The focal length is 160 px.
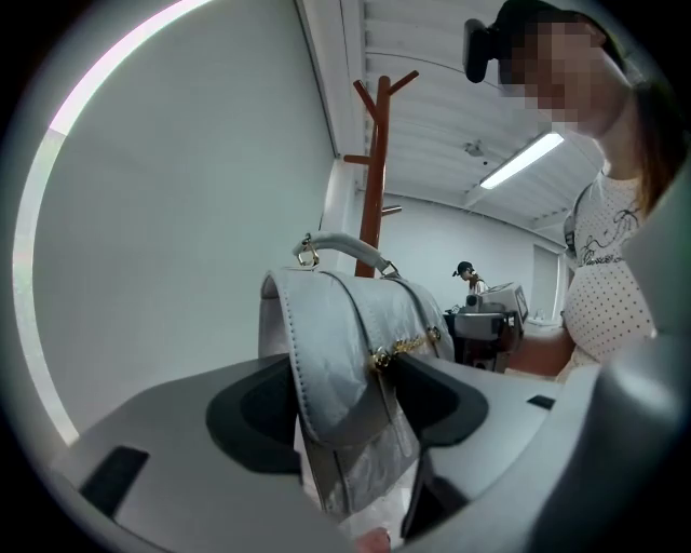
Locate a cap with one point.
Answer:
(463, 268)

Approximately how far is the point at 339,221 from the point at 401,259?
1.473 m

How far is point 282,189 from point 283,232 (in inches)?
9.99

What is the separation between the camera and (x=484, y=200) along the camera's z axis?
246.3 centimetres

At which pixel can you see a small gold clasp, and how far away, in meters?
(380, 355), 0.104 meters

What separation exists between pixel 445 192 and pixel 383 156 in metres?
3.243

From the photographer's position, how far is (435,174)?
2208 millimetres

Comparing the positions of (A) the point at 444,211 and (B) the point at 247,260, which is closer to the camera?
(B) the point at 247,260

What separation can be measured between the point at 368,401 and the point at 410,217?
3.145 metres

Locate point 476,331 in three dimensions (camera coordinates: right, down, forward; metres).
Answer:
(0.141, 0.061, 0.146)

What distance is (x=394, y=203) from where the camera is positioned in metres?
2.812

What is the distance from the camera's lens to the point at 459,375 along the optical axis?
6.7 cm

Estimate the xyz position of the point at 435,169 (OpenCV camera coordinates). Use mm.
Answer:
(1363, -1659, 2087)

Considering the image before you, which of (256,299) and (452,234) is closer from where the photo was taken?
(256,299)

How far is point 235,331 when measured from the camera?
612 mm

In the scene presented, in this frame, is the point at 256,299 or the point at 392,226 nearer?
the point at 256,299

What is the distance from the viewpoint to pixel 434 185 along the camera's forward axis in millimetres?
2515

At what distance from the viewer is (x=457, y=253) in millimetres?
2730

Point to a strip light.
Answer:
[524,159]

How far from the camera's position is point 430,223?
2.767 meters
